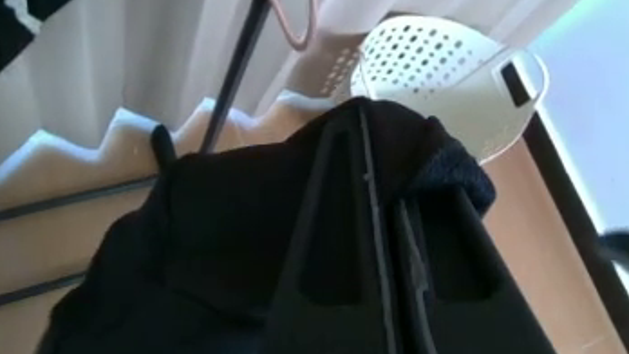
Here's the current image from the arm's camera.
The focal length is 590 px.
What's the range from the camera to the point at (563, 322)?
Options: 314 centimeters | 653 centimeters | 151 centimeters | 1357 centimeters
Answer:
151 centimeters
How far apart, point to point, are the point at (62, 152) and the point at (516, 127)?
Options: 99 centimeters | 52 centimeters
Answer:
99 centimeters
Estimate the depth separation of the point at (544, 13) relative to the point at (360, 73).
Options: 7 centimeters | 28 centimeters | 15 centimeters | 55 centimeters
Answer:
28 centimeters
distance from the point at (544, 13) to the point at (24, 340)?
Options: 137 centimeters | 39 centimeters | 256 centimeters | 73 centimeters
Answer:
137 centimeters
